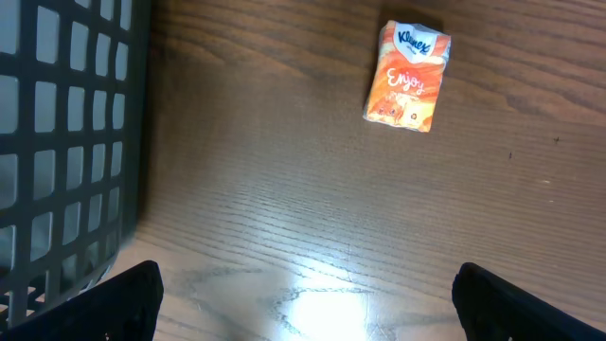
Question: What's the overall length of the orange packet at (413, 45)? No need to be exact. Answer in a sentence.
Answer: It's about 76 millimeters long.

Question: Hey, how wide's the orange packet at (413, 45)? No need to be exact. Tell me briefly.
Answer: Approximately 49 millimeters.

